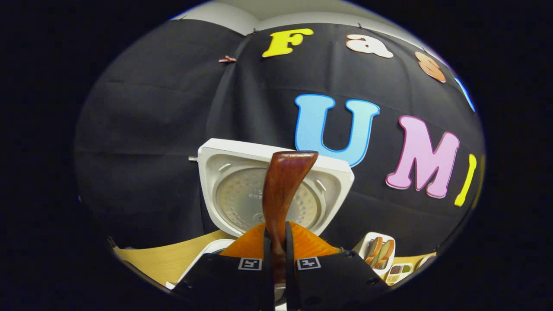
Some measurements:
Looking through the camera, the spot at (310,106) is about 50.7 cm away.
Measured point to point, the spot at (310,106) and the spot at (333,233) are 61.8 cm apart.
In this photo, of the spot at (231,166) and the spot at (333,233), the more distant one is the spot at (333,233).
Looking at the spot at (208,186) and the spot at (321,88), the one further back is the spot at (321,88).
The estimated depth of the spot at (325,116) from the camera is 48.7 cm.
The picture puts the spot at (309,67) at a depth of 48.4 cm.
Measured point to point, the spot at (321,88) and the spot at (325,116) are 14.5 cm apart.
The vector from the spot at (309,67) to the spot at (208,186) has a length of 64.7 cm.
